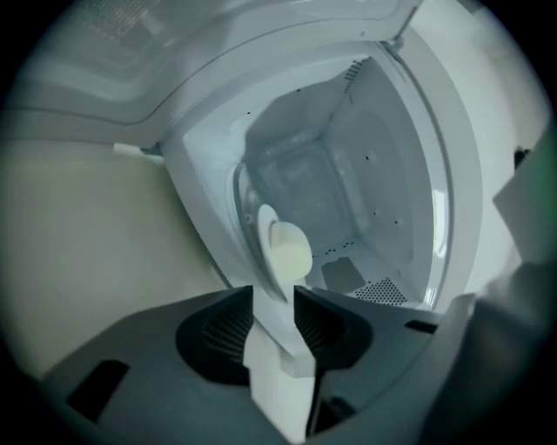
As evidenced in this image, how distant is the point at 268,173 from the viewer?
1.039ft

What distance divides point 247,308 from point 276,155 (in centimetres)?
30.0

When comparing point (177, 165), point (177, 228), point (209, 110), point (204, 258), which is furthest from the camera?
point (204, 258)

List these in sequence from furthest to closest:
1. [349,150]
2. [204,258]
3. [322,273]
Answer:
[322,273] > [349,150] > [204,258]

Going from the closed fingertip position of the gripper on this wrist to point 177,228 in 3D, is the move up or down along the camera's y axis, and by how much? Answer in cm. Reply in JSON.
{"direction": "up", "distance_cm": 4.7}

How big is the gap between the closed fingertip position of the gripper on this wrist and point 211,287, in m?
0.091

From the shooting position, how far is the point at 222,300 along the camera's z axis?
68 millimetres

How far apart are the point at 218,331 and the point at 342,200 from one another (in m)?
0.349

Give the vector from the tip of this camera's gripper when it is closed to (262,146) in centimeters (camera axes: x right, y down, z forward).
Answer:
(-3.9, -19.9, 12.1)

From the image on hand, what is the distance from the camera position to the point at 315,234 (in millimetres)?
349

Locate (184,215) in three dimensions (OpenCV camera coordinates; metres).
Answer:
(-0.108, -0.007, 0.133)

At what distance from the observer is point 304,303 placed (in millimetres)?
82

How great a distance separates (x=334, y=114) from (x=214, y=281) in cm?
29.5

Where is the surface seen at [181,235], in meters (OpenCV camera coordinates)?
(-0.103, 0.014, 0.121)

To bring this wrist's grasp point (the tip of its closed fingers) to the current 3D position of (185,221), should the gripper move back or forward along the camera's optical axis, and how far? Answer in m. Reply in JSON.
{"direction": "forward", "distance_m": 0.023}

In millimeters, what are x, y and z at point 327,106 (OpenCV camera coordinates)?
(70, -164, 144)

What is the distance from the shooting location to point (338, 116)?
16.4 cm

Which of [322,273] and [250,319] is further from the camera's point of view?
[322,273]

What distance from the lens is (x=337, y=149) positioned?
239mm

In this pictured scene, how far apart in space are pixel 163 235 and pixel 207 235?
0.044 metres

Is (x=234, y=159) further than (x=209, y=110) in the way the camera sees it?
Yes

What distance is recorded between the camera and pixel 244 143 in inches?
6.80

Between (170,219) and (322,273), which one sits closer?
(170,219)

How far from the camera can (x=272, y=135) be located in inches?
8.02

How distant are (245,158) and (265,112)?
90 mm

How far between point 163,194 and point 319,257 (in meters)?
0.342

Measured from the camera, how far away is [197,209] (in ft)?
0.356
